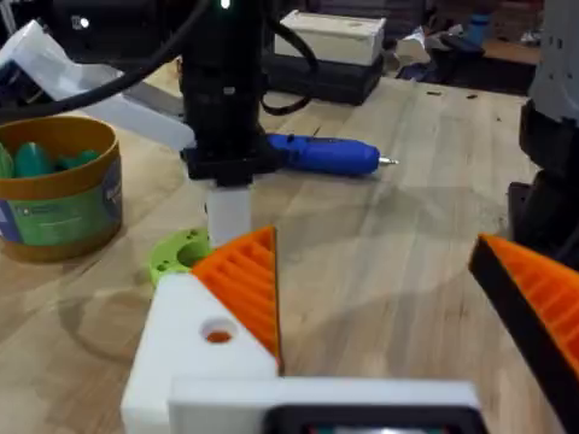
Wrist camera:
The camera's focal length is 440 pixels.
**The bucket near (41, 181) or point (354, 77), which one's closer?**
The bucket near (41, 181)

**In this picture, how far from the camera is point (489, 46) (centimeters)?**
About 173.2 cm

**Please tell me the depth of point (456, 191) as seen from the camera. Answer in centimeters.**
About 56.6 cm

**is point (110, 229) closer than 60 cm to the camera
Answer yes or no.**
Yes

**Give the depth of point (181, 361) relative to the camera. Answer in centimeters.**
About 12.3 cm

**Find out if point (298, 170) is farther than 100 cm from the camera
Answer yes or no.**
No

